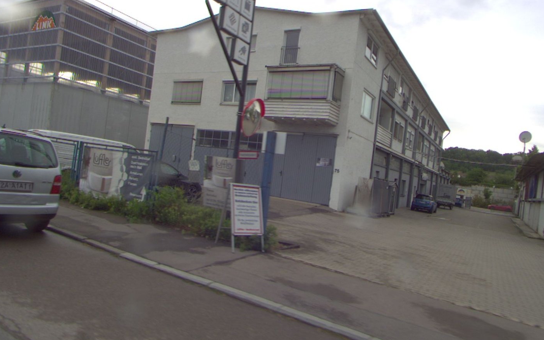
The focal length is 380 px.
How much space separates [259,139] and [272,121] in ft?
4.79

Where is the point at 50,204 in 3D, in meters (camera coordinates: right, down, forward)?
(-3.55, 0.53, 6.17)

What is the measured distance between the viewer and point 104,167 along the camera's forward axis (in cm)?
956

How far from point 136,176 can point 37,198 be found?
3021 millimetres

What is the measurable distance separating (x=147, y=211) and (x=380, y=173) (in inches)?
791

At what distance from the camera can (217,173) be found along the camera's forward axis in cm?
772

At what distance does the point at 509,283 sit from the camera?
757 centimetres

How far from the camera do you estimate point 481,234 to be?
764 inches

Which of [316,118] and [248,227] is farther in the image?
[316,118]

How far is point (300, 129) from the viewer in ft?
65.7

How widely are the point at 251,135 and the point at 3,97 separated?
34.9 metres

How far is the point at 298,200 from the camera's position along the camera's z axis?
779 inches

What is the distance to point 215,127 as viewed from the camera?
2296 cm

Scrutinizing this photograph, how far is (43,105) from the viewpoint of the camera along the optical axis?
30275mm

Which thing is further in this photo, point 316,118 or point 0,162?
point 316,118

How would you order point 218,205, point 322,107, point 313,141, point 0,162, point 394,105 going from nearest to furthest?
point 0,162 < point 218,205 < point 322,107 < point 313,141 < point 394,105

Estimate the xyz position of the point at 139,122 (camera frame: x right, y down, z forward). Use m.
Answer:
(-12.65, -4.32, 36.72)

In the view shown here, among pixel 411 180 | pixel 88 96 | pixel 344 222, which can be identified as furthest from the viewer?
pixel 411 180

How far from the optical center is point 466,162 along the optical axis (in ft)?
94.5

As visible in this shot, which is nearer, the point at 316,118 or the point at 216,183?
the point at 216,183

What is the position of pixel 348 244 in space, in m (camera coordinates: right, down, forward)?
(1.94, 1.82, 9.64)

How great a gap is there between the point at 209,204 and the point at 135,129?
3116 cm

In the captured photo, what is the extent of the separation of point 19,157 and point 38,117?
93.4 feet
